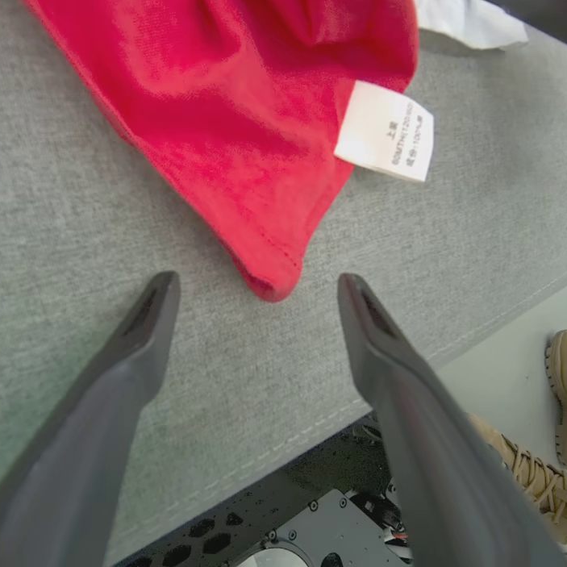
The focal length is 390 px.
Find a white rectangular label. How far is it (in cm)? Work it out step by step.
Pixel: (386, 131)
Opposite edges: (377, 172), (401, 94)
Size in the image = √((401 - 377)² + (172 - 94)²) = 82 px
Real size ≈ 2.7 cm
Depth = focal length · real size / size in the image = 390 · 2.7 / 82 = 12.8 cm
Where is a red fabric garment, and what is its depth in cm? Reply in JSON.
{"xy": [231, 100], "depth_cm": 10.6}
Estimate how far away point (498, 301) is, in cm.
19.6
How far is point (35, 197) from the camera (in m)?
0.091
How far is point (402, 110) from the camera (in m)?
0.131
